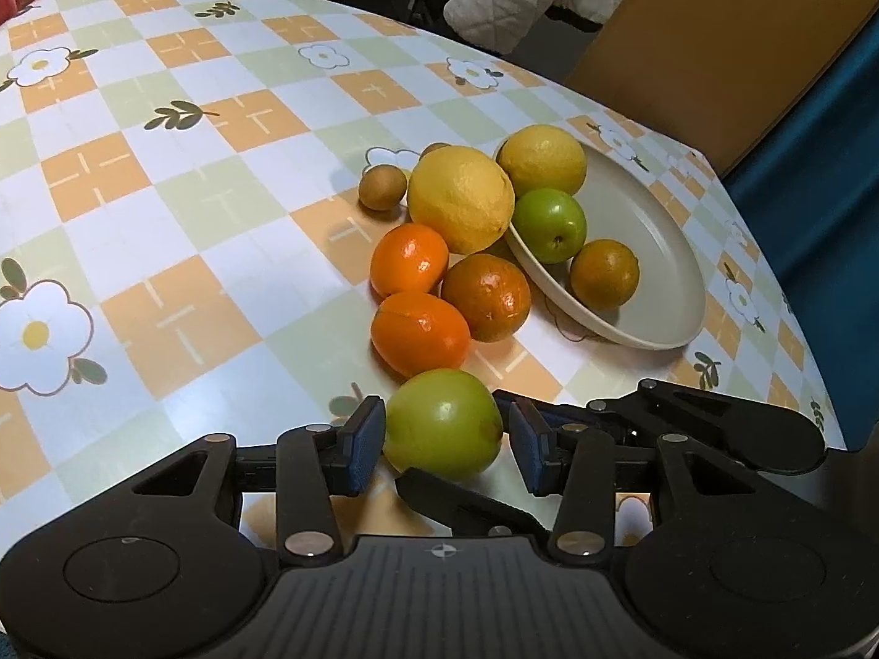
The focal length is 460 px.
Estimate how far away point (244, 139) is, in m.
0.25
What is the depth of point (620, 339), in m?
0.26
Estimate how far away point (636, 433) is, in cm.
15.8
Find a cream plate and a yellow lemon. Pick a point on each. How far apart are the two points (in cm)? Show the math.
Cream plate: pixel (663, 314), depth ≈ 31.2 cm
Yellow lemon: pixel (460, 194), depth ≈ 22.4 cm
Offset across the image ≈ 16.5 cm
Depth offset = 31.2 − 22.4 = 8.8 cm
Total distance = √(offset across the image² + depth offset²) = √(16.5² + 8.8²) = 18.7 cm
